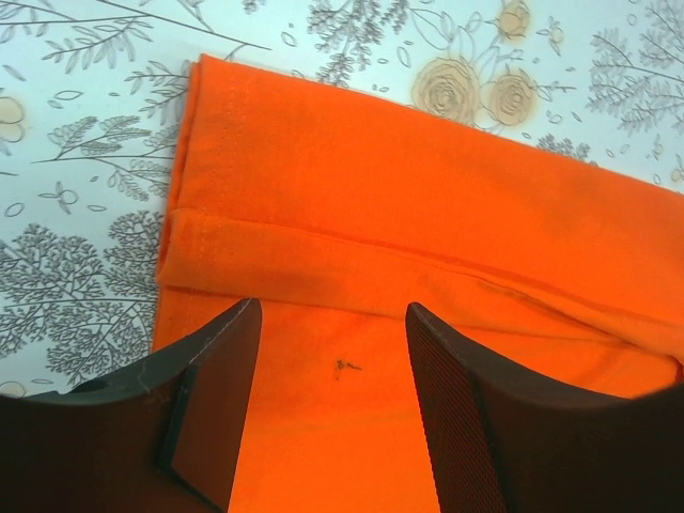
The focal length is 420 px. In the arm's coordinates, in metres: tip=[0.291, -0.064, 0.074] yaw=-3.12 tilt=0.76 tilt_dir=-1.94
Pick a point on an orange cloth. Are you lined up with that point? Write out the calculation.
Orange cloth: at (328, 203)
Where the gripper would land if lowered straight down: (293, 278)
Gap right in the image ≈ 0.017 m
Gap up in the image ≈ 0.035 m
Image right, in the arm's axes = (cos(yaw), sin(yaw)) = (cos(-3.12), sin(-3.12)) = (-1.000, -0.022)
Image up, in the arm's axes = (-sin(yaw), cos(yaw)) = (0.022, -1.000)
Move = gap right · image right + gap up · image up = 0.017 · (-1.000, -0.022) + 0.035 · (0.022, -1.000) = (-0.016, -0.035) m
New position = tip + move = (0.291, -0.064) + (-0.016, -0.035) = (0.275, -0.099) m
Length of the move = √((-0.016)² + (-0.035)²) = 0.038 m
Lined up (within 0.02 m)? 0.038 ≥ 0.02, so no
